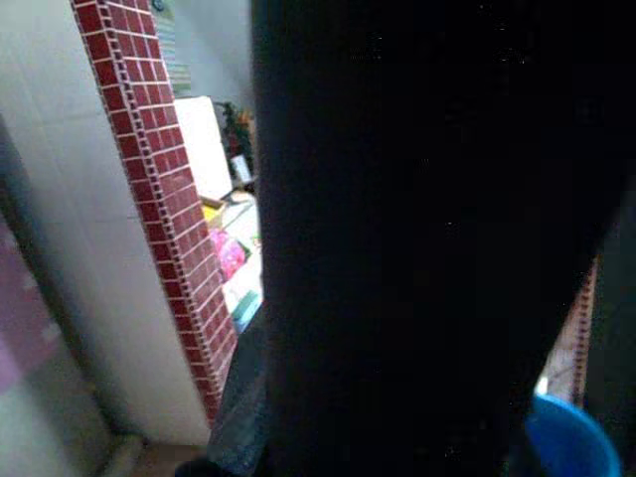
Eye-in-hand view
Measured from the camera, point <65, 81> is 80.6 cm away.
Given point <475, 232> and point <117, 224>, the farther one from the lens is point <117, 224>.
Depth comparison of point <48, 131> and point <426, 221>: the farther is point <48, 131>.
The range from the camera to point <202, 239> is 104.1 cm.
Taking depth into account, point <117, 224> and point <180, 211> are 13.9 cm apart.
